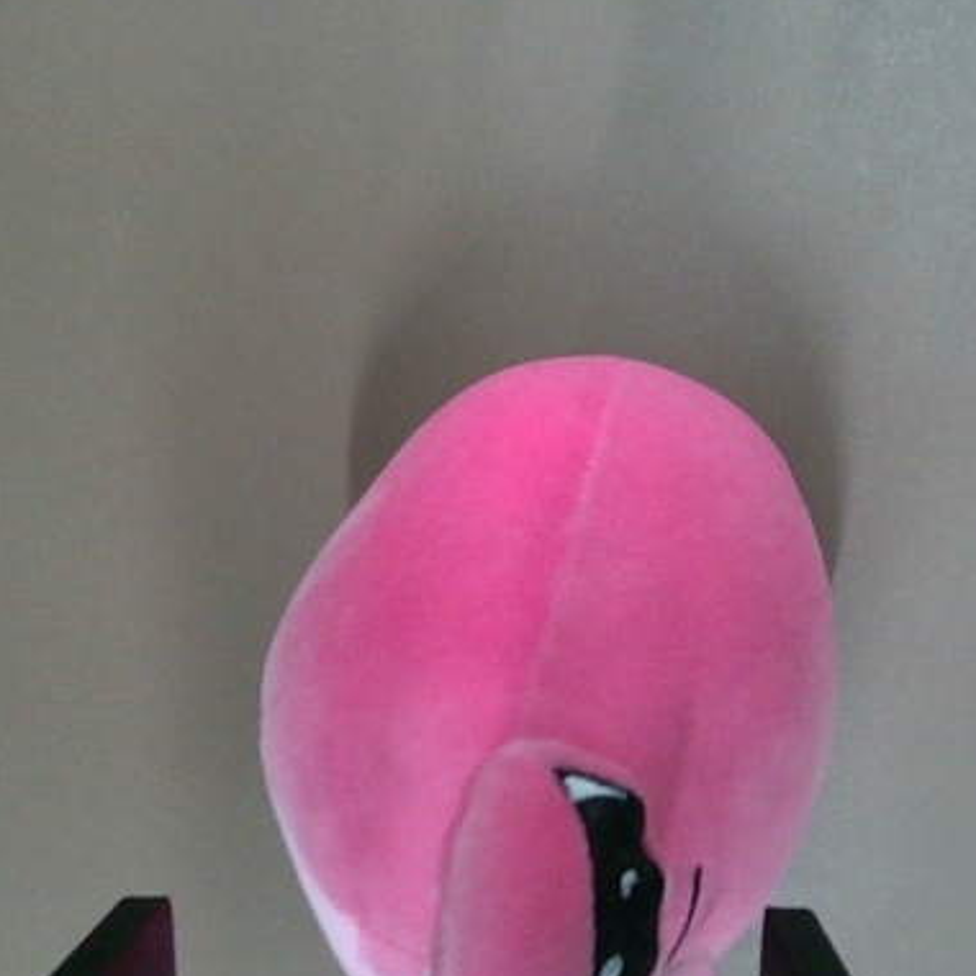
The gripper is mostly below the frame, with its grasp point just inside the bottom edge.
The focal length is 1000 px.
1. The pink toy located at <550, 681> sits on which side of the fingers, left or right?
right
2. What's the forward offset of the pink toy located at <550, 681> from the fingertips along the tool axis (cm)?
1.3 centimeters
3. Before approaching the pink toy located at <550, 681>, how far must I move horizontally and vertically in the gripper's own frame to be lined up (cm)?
right: 1.4 centimeters, then up: 4.6 centimeters
